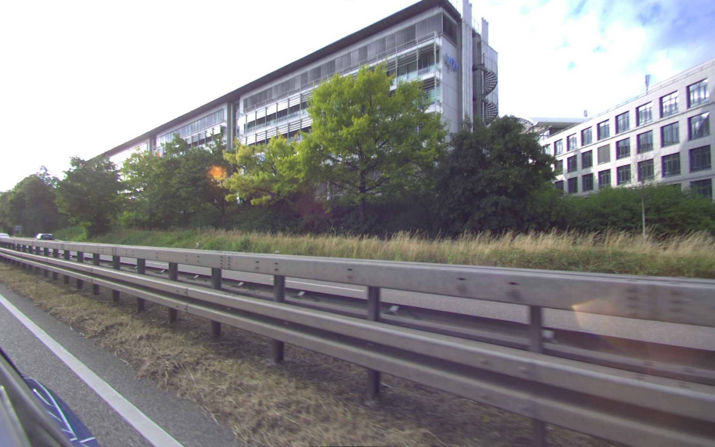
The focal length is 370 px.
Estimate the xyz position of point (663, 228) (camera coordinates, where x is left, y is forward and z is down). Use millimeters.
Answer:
(-16510, 19671, 339)

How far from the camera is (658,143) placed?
144ft

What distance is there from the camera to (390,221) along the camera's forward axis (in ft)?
91.5

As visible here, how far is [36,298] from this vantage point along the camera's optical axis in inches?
310

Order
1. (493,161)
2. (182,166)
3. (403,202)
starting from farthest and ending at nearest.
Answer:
(182,166)
(403,202)
(493,161)

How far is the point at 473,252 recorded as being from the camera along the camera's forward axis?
16.2 metres

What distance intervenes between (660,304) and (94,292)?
12975 mm

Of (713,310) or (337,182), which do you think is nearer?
(713,310)

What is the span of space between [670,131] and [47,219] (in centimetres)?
10358

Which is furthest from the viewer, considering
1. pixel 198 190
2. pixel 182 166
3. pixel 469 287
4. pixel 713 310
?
pixel 182 166

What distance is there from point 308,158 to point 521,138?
44.3ft

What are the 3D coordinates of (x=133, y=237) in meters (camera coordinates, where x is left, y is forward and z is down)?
(24.71, 41.99, 1.64)

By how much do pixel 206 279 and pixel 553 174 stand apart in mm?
20508

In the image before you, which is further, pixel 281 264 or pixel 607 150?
pixel 607 150

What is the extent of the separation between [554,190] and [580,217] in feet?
16.0

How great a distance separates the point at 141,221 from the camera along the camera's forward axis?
57746 millimetres

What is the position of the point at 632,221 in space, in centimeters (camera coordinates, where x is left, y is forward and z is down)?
(-1532, 2028, -6)

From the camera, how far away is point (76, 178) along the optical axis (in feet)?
166

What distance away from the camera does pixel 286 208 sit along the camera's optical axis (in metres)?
34.7

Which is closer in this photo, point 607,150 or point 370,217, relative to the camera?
point 370,217

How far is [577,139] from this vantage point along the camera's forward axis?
57638 millimetres

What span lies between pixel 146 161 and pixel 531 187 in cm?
5705

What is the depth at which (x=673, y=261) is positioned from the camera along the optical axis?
11.3 meters
